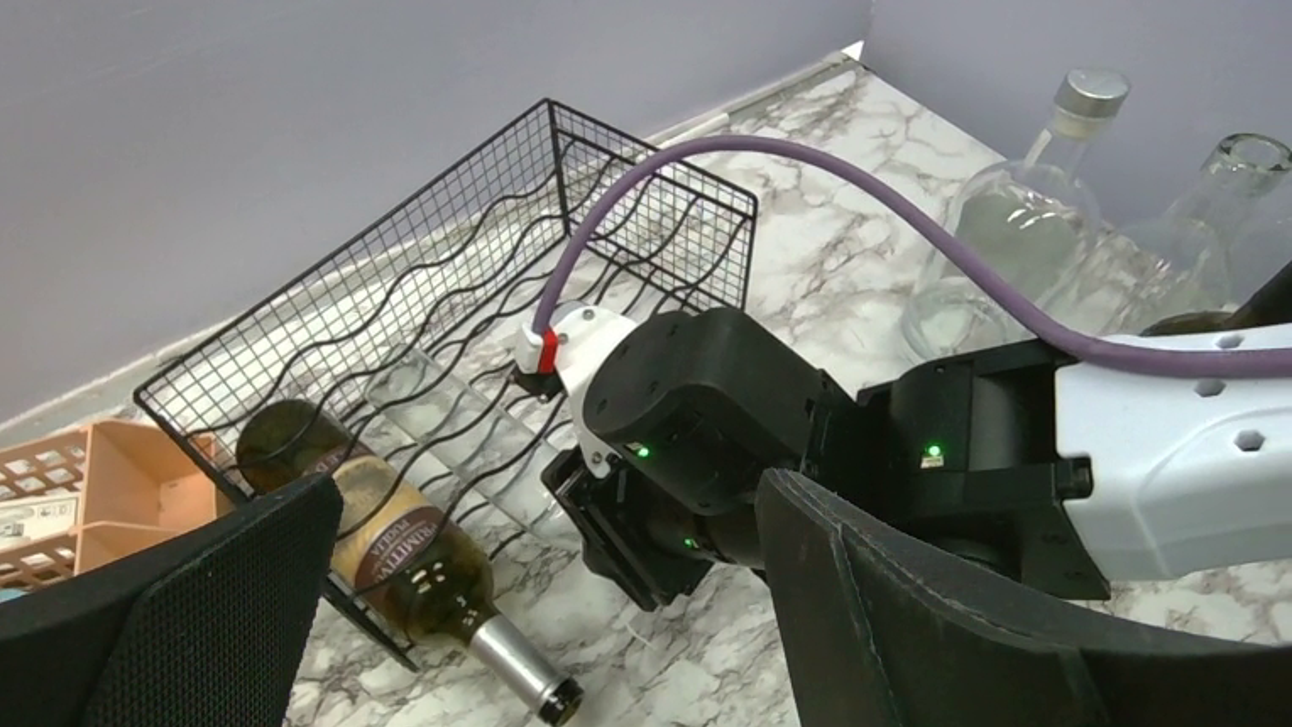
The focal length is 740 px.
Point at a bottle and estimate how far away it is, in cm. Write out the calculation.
Pixel: (408, 550)
Opposite edges: (373, 608), (450, 525)
Size in the image = √((450 - 373)² + (608 - 525)²) = 113 px
True size ≈ 6.6 cm
Distance = focal length · true size / size in the image = 740 · 6.6 / 113 = 43.2 cm
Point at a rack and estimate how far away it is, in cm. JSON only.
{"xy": [428, 284], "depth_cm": 67.5}
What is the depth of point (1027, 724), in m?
0.062
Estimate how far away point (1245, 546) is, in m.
0.194
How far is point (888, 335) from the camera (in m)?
0.606
